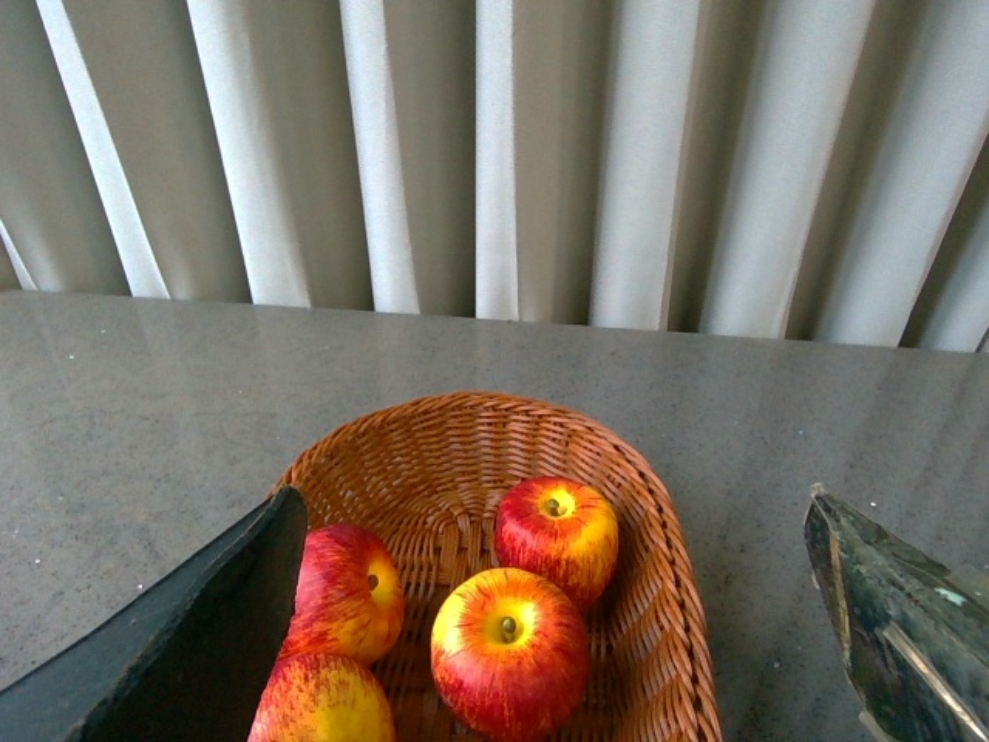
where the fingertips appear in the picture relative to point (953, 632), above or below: above
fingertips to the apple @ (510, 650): 187 millimetres
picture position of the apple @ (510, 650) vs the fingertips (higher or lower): lower
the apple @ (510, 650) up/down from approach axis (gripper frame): down by 163 millimetres
